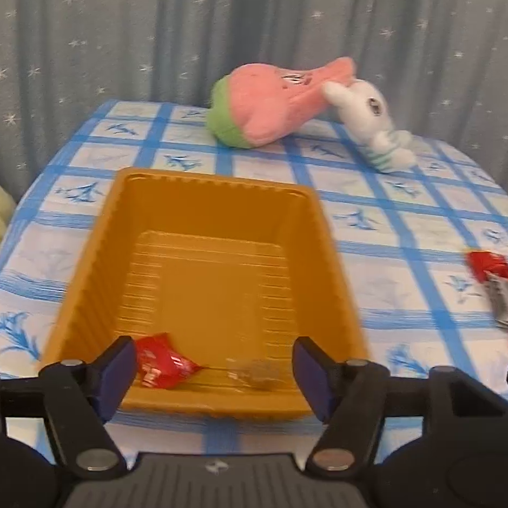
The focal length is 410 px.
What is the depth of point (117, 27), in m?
0.716
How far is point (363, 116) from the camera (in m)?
0.551
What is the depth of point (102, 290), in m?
0.312
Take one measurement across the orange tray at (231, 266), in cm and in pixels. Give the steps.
Real span: about 21.1 cm
Edge pixels: (69, 284), (353, 305)
Span in the image = sqrt((353 - 69)^2 + (305 - 284)^2) = 285 px
